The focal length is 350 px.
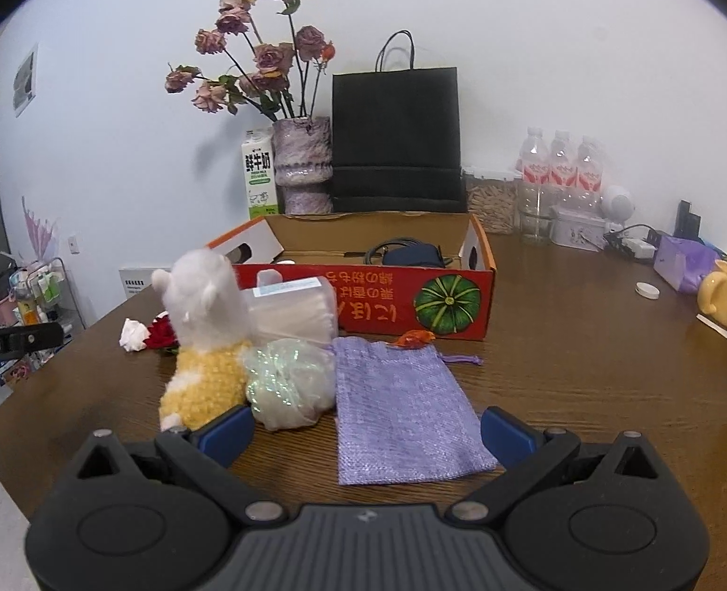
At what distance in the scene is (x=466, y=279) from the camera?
0.289 metres

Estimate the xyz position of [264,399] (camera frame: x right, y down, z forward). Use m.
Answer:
(-0.061, 0.063, 0.203)

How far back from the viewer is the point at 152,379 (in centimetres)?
28.3

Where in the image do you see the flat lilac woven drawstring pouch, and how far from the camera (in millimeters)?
(401, 409), 232 millimeters

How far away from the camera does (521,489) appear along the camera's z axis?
5.9cm

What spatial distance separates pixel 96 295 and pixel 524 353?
68.15 inches

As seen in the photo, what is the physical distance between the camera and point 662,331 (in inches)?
12.08

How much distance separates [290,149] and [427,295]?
0.525m

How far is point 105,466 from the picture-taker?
0.210 feet

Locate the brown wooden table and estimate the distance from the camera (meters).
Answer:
(579,362), 0.275 meters

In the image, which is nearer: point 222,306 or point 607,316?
point 222,306

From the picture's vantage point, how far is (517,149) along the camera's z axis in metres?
0.660

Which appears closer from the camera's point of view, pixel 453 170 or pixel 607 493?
pixel 607 493

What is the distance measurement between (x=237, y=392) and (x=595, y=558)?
0.211 meters

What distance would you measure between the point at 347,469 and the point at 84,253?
1.654 meters

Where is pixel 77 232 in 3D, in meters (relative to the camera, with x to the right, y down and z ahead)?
(-1.290, -0.318, 1.177)

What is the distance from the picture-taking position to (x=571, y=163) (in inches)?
23.84

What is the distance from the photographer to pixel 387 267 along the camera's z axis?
29.9cm

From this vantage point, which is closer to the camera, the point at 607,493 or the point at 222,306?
the point at 607,493
